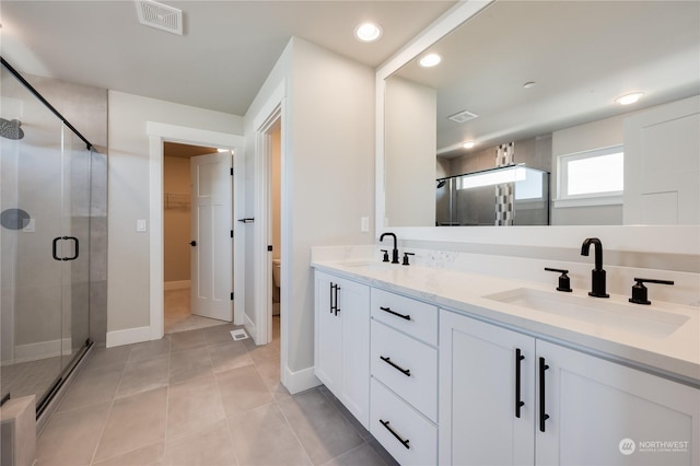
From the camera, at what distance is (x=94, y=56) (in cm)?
199

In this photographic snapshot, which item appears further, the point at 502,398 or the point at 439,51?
the point at 439,51

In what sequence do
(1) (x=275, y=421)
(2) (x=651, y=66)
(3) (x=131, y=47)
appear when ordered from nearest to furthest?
(2) (x=651, y=66), (1) (x=275, y=421), (3) (x=131, y=47)

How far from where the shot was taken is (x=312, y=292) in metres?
1.87

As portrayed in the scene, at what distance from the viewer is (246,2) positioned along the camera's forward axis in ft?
4.96

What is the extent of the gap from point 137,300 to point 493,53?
3495 millimetres

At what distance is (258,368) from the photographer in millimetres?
2129

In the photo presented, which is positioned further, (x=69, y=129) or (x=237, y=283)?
(x=237, y=283)

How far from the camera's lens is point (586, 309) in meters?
0.93

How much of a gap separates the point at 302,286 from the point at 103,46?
2204 millimetres

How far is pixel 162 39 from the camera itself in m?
1.82

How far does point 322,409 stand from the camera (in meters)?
1.64

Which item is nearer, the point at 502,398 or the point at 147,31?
the point at 502,398

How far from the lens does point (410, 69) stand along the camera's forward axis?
1.85 m

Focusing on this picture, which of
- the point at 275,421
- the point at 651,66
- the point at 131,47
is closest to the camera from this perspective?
the point at 651,66

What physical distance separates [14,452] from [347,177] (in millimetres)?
2097

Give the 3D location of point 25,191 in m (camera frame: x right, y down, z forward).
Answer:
(-2.04, -0.26, 1.68)

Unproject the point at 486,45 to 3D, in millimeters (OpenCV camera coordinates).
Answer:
(753, -1037, 1472)

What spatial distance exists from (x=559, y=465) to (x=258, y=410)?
1530 mm

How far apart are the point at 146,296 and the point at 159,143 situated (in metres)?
1.53

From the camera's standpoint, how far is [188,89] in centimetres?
247

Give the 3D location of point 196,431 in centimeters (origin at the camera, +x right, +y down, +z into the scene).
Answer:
(-84, 108, 145)

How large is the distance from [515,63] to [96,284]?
3.63 m
